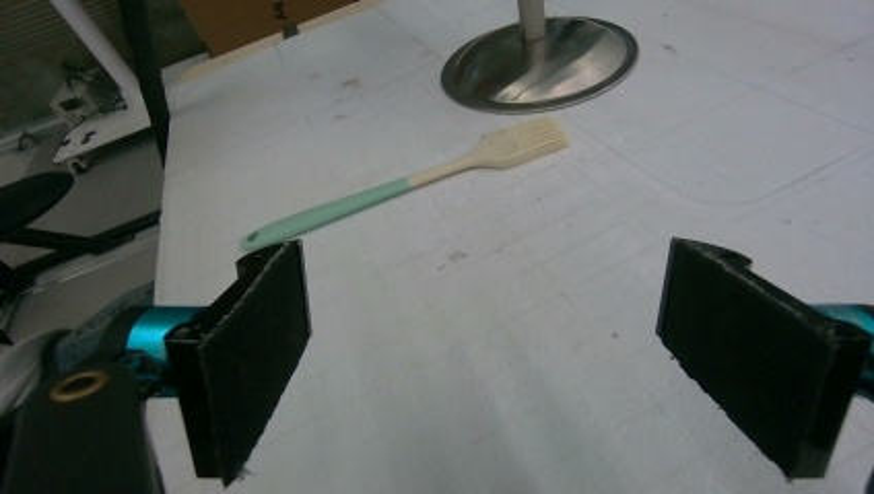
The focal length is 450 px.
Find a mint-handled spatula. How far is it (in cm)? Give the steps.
Location: (512, 147)
Edge pixels: (251, 233), (561, 129)
Span in pixels = sqrt((561 - 251)**2 + (233 - 129)**2) = 327 px
Actual span ~ 19.8 cm
Distance from the camera = focal length * actual span / span in pixels = 450 * 19.8 / 327 = 27.2 cm
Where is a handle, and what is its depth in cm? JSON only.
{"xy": [320, 215], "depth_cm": 26.7}
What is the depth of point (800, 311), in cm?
6.4
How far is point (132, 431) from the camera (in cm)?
5.0
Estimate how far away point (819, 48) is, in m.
0.278
